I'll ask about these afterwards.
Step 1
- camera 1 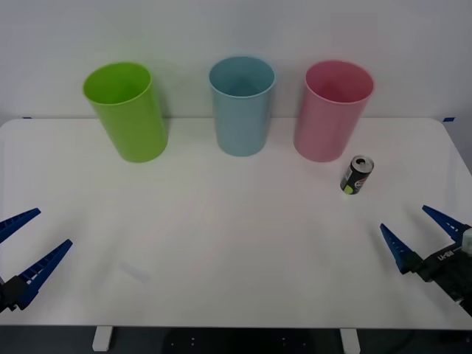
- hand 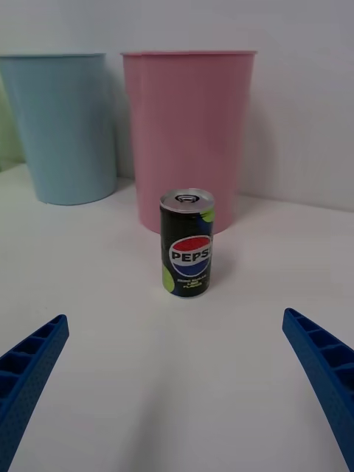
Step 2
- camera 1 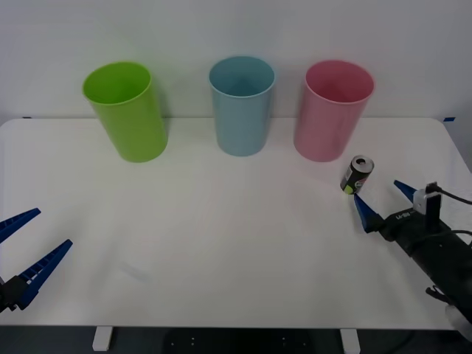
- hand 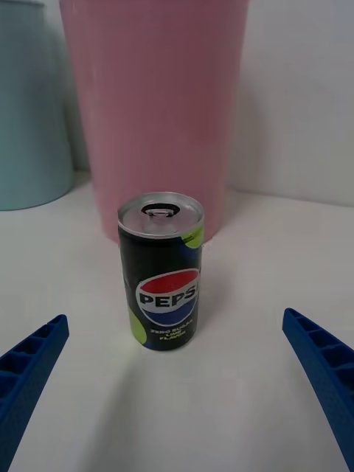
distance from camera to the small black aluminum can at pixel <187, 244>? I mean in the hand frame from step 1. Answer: 0.268 metres
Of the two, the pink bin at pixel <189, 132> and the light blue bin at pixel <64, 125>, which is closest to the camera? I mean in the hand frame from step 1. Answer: the pink bin
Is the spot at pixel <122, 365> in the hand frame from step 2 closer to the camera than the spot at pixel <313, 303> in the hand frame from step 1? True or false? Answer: true
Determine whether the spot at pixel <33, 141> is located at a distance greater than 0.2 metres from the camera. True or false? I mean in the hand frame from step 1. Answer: true
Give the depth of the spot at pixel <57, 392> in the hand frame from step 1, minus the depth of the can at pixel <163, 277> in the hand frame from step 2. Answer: 0.049 metres
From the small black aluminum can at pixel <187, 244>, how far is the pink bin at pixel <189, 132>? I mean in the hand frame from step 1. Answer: 0.142 metres
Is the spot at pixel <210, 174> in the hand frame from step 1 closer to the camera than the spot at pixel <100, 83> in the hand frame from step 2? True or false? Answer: false
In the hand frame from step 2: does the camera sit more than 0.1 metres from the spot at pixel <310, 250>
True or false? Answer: true
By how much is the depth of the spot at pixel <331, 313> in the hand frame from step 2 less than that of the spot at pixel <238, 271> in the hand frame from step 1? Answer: 0.101 metres
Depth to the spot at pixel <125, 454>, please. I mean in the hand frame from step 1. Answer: 0.183 metres
